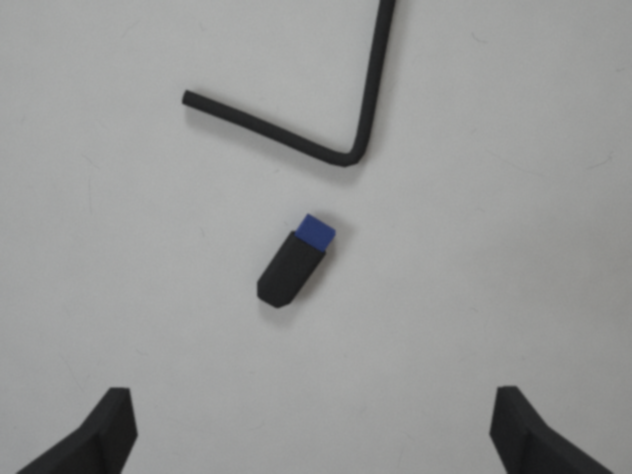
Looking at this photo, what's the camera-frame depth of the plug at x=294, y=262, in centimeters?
23.0 cm
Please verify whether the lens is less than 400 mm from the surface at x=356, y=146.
yep
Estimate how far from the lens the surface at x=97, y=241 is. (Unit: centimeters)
24.0 cm
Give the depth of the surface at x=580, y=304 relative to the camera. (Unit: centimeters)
24.7 cm
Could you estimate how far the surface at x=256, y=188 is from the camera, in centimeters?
22.7 cm
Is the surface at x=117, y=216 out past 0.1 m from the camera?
yep
